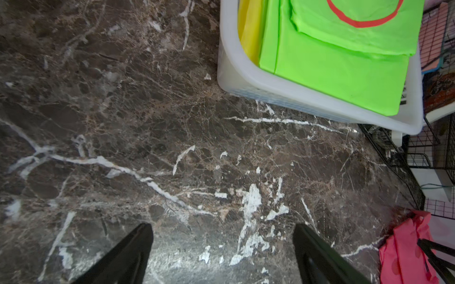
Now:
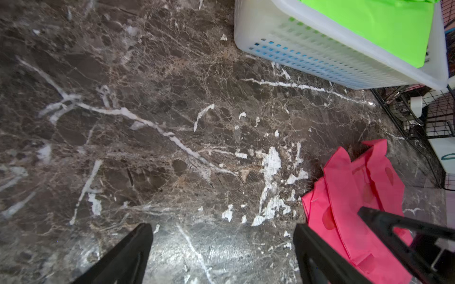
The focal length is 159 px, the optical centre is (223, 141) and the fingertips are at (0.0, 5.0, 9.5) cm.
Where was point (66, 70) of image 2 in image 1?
[40, 122]
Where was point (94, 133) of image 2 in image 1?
[67, 184]
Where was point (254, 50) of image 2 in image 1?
[236, 92]
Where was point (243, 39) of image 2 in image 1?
[224, 84]
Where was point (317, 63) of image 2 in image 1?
[297, 104]
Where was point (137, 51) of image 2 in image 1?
[116, 97]
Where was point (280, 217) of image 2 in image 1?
[259, 254]
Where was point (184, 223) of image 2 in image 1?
[159, 269]
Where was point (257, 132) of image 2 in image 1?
[238, 170]
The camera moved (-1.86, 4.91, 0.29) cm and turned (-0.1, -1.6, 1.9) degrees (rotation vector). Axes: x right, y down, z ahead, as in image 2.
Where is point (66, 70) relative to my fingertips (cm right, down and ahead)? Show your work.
Match in image 1: (40, 122)
Lens distortion: small
Corrected for the turn = (40, 122) rotated by (0.1, 1.6, -1.9) degrees = (49, 128)
Disparity in y = 128 − 70 = 58 px
Pixels from centre = 128 − 141 = -13 px
Depth = (focal length × move down − pixels from centre × move ahead) / disparity = (159 × 4.91 − (-13) × 0.29) / 58 = (780.69 − (-3.77)) / 58 = 784.46 / 58 = 13.5 cm
Right of the camera ≈ -13.3 cm
Down from the camera ≈ -5.7 cm
From the fingertips = (right, down, depth) − fingertips = (-13.3, -5.7, 13.5) − (0.0, 5.0, 9.5) = (-13.3, -10.7, 4.0) cm
Between the fingers? no
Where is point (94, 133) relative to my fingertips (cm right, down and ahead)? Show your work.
Match in image 1: (67, 184)
Lens distortion: small
Corrected for the turn = (67, 184) rotated by (0.1, 1.6, -1.9) degrees = (77, 188)
Disparity in y = 188 − 133 = 55 px
Pixels from centre = 188 − 141 = 47 px
Depth = (focal length × move down − pixels from centre × move ahead) / disparity = (159 × 4.91 − 47 × 0.29) / 55 = (780.69 − 13.63) / 55 = 767.06 / 55 = 13.9 cm
Right of the camera = (x − centre x) × depth / focal length = (94 − 223) × 13.9 / 159 = -11.3 cm
Down from the camera = (y − centre y) × depth / focal length = (133 − 141) × 13.9 / 159 = -0.7 cm
From the fingertips = (right, down, depth) − fingertips = (-11.3, -0.7, 13.9) − (0.0, 5.0, 9.5) = (-11.3, -5.7, 4.4) cm
Between the fingers? no
